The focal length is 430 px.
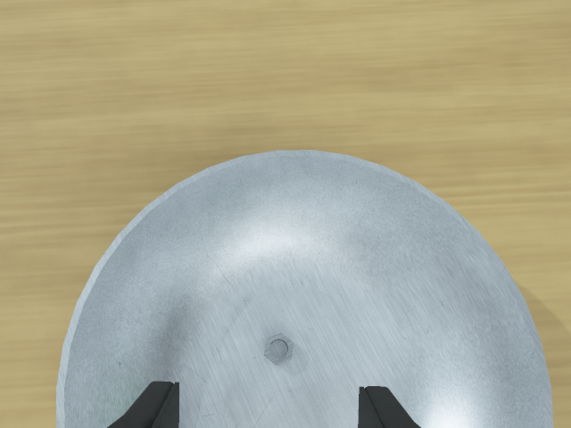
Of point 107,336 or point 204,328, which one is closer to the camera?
point 107,336

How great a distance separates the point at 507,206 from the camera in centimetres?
24.0

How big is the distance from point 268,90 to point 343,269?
4.71 inches

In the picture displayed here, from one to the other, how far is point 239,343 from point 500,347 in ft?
0.376

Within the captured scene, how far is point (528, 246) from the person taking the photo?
0.761ft

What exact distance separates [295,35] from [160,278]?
0.587ft

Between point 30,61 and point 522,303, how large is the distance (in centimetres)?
30.1

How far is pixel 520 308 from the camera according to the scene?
0.174m

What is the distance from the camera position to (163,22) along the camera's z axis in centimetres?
27.8

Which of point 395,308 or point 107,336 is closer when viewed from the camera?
point 107,336

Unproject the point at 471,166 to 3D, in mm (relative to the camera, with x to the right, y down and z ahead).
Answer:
(106, -27, 248)

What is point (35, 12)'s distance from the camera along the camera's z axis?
27.8 centimetres

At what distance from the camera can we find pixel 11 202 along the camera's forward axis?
23.0 centimetres

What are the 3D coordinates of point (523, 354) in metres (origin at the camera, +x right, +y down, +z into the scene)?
(0.094, 0.056, 0.173)

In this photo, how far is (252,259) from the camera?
0.216m

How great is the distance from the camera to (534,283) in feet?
0.737

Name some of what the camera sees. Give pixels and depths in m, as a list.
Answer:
- bowl (314, 283): 0.216 m
- nut (285, 341): 0.200 m
